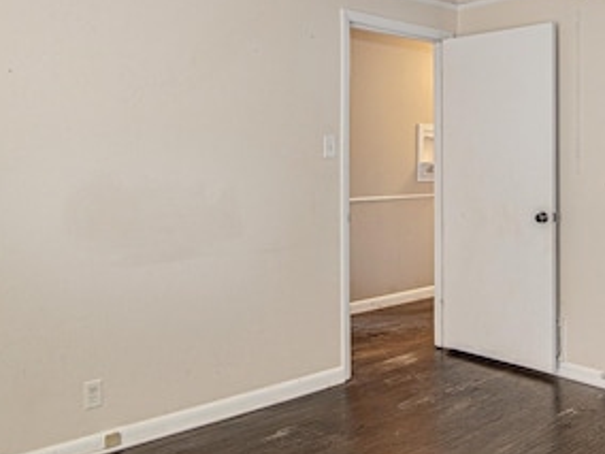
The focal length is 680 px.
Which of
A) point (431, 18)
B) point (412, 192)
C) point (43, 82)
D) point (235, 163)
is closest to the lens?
point (43, 82)

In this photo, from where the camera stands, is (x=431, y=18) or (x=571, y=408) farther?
(x=431, y=18)

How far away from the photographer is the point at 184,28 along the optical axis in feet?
10.9

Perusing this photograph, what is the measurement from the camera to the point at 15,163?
9.75 feet

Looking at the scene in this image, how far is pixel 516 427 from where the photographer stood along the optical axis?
325cm

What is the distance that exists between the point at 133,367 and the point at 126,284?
383mm

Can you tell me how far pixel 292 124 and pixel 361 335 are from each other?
6.34 ft

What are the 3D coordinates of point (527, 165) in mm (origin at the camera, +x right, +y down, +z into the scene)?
(1366, -375, 3944)

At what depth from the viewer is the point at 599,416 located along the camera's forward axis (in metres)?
3.31

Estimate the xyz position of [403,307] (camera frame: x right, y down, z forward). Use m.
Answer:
(0.89, 0.69, 5.88)

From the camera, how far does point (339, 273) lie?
13.1ft

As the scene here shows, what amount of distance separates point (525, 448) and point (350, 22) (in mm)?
2483

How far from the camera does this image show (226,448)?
325cm

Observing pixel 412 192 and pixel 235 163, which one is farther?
pixel 412 192

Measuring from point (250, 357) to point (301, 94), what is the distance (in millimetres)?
1413

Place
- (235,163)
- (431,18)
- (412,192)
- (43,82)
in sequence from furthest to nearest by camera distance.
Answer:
(412,192) → (431,18) → (235,163) → (43,82)

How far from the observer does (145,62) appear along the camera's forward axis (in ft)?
10.6

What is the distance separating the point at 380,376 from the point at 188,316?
127 centimetres

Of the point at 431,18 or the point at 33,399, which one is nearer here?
the point at 33,399

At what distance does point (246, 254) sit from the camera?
3.62m

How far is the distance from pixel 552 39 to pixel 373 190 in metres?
2.35

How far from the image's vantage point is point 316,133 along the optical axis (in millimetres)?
3812

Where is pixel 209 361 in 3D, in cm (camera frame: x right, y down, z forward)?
(-43, 65, 354)
